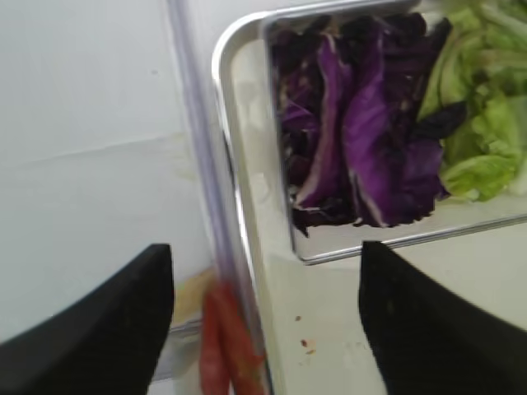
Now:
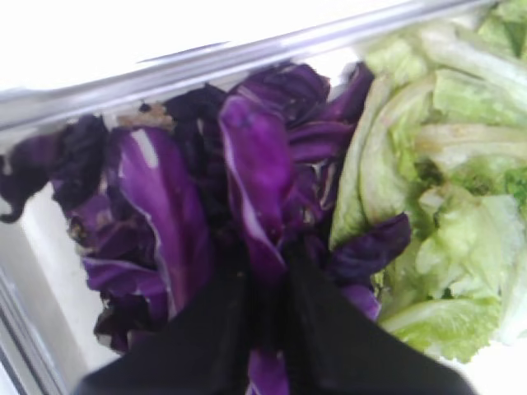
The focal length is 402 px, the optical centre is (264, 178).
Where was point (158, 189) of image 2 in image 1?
[335, 65]
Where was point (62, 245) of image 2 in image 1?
[258, 110]
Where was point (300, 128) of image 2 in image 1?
[409, 48]
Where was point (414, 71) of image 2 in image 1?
[474, 24]
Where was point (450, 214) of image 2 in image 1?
[491, 101]
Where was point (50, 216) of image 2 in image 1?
[256, 91]
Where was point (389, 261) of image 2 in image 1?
[452, 130]
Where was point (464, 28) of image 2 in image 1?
[503, 3]
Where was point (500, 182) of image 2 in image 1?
[520, 87]
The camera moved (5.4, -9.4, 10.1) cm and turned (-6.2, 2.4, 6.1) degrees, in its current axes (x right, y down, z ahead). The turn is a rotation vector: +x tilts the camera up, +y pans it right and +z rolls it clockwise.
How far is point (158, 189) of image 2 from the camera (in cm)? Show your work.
Match in image 1: (335, 65)
Lens distortion: small
Corrected for the turn = (335, 65) rotated by (6.2, -2.4, -6.1) degrees = (305, 11)
Shift in y = 11 - 189 = -178 px
Pixels from centre = 11 - 178 = -167 px
Depth = (focal length · move down - pixels from centre · move ahead) / shift = (402 · (-9.4) - (-167) · 10.1) / (-178) = (-3778.8 - (-1686.7)) / (-178) = -2092.1 / (-178) = 11.8 cm
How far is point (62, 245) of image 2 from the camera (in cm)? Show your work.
Match in image 1: (258, 110)
Lens distortion: small
Corrected for the turn = (258, 110) rotated by (6.2, -2.4, -6.1) degrees = (231, 66)
Shift in y = 66 - 245 = -179 px
Pixels from centre = 66 - 178 = -112 px
Depth = (focal length · move down - pixels from centre · move ahead) / shift = (402 · (-9.4) - (-112) · 10.1) / (-179) = (-3778.8 - (-1131.2)) / (-179) = -2647.6 / (-179) = 14.8 cm
